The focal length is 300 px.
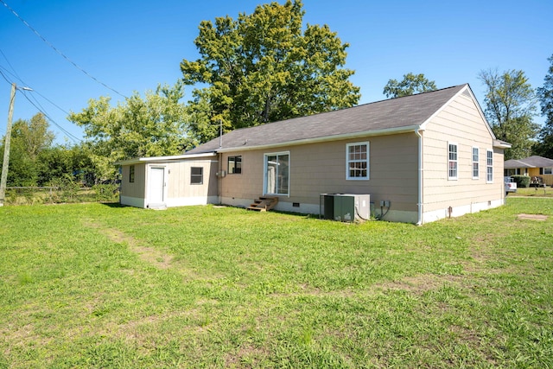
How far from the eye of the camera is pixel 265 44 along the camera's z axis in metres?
29.1

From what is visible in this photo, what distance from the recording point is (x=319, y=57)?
1141 inches

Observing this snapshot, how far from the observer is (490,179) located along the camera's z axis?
13.2 m

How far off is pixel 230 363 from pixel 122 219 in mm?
9559

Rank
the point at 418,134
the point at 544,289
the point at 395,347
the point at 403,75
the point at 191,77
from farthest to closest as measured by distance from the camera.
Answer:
the point at 403,75 > the point at 191,77 > the point at 418,134 > the point at 544,289 > the point at 395,347

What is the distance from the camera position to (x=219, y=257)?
17.2 feet

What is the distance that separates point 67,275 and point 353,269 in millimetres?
4299

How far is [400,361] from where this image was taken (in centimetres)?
229

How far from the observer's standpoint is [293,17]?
30.9 meters

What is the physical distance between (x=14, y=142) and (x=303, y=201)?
33.7 metres

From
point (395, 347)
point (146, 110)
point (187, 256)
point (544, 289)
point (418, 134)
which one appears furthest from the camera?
point (146, 110)

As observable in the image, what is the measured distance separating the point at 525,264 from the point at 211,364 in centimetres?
519

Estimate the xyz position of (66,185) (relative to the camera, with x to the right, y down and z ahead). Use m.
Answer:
(-12.46, 0.05, 17.56)

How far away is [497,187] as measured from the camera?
13.8 m

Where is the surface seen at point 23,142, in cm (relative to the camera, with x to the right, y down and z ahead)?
(-3312, -555, 3884)

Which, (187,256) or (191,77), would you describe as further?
(191,77)

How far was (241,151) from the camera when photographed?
15.2m

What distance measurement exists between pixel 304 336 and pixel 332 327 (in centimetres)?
33

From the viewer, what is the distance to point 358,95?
3111cm

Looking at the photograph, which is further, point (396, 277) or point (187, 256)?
point (187, 256)

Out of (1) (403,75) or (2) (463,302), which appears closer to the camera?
(2) (463,302)

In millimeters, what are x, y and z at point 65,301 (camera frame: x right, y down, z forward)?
(-2493, 1376, 3498)

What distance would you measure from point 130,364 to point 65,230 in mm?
7607
